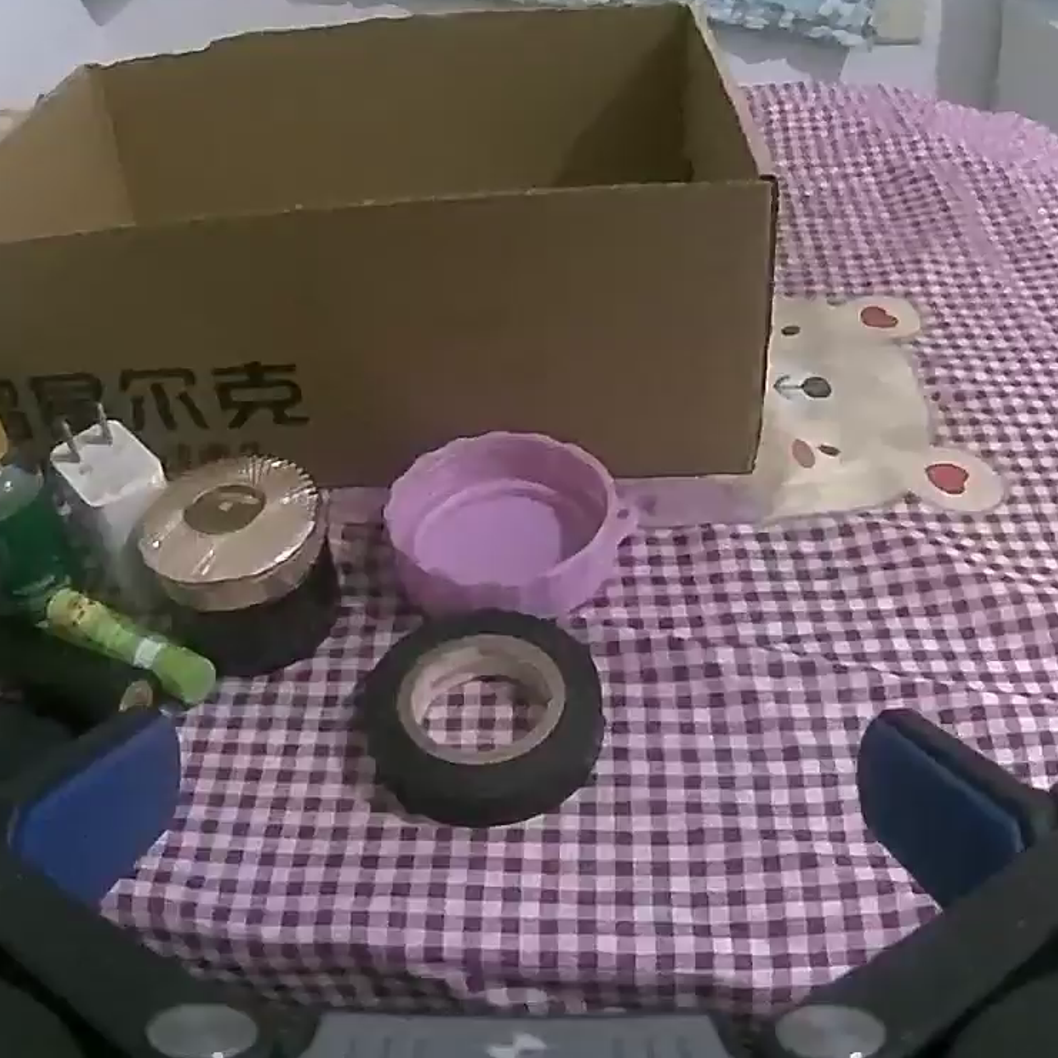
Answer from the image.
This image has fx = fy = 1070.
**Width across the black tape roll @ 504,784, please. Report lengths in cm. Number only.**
7.0

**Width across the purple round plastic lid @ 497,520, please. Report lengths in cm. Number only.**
8.5

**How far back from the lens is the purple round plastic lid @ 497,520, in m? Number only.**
0.379

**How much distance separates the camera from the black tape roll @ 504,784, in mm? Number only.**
286

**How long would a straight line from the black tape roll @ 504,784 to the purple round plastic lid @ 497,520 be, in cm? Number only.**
11.6

